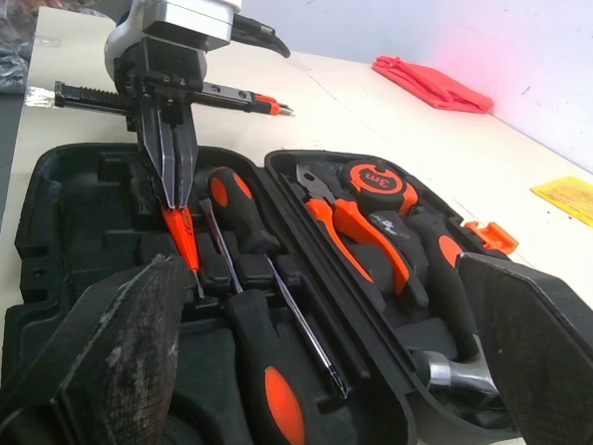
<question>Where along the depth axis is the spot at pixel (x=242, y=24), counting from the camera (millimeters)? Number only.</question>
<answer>232</answer>
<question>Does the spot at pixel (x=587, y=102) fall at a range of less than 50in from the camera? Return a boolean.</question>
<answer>True</answer>
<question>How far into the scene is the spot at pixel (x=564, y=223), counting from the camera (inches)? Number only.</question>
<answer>17.7</answer>
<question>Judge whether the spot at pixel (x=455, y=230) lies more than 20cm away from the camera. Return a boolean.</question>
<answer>True</answer>
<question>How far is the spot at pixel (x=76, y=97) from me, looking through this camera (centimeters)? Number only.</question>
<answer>24.0</answer>
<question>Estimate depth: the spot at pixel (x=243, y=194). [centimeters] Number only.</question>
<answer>27.3</answer>
